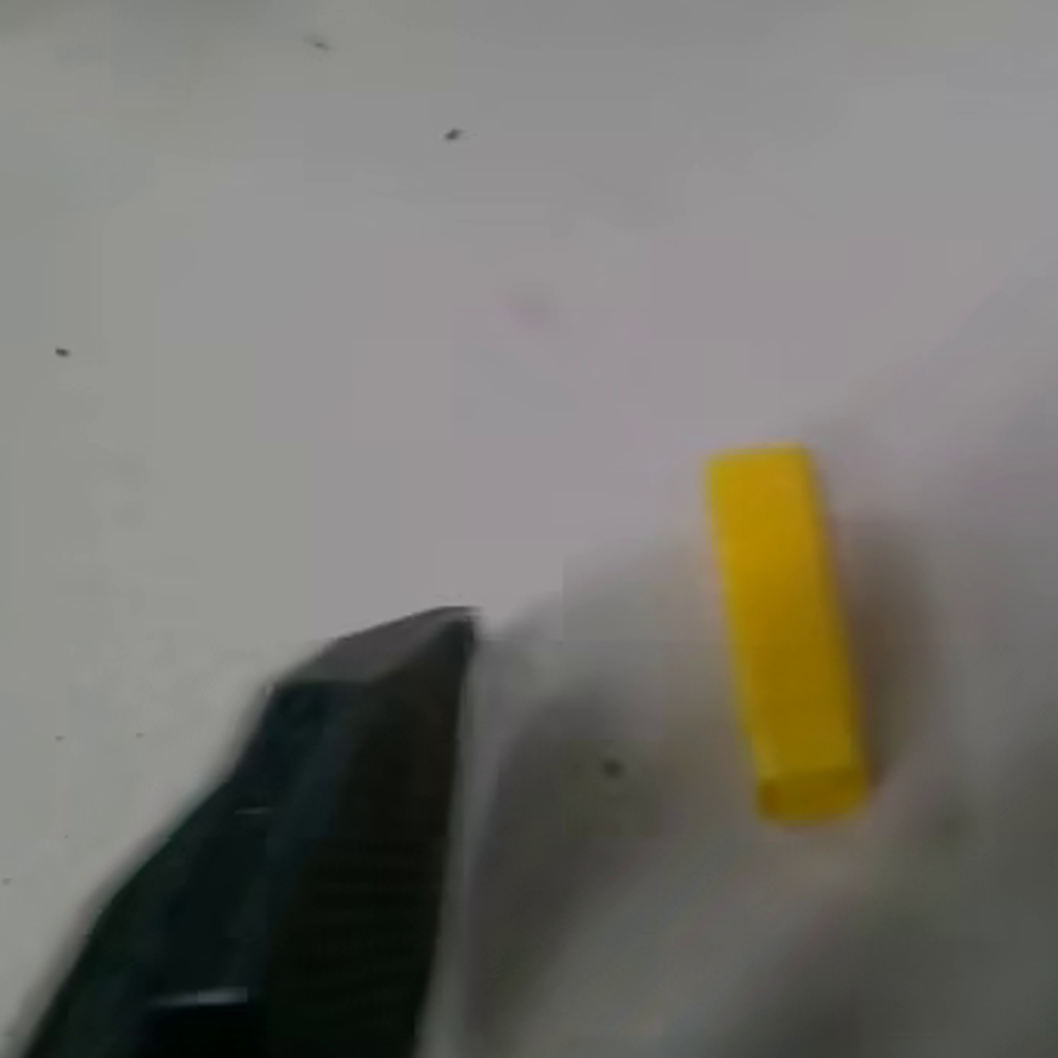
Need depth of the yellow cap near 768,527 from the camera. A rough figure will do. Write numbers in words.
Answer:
Eleven centimetres.
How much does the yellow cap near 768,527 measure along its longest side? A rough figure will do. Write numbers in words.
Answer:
Three centimetres.
